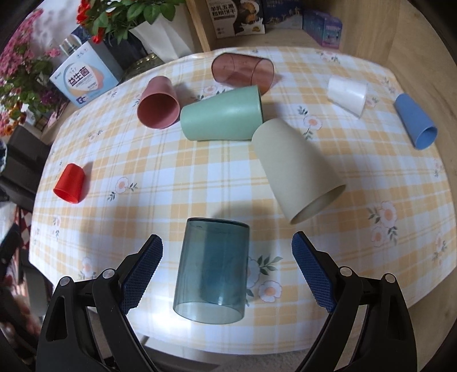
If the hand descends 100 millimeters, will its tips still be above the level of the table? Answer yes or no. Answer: no
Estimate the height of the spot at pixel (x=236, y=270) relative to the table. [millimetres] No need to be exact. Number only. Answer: 52
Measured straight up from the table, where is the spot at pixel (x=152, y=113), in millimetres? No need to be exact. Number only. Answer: 22
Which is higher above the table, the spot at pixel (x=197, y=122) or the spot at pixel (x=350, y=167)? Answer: spot at pixel (x=197, y=122)
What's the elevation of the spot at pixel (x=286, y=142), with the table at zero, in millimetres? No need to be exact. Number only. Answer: 58
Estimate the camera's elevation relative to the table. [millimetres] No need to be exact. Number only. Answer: 206
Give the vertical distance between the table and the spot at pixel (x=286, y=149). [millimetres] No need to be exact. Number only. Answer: 59
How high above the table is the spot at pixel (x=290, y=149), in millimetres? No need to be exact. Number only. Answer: 60
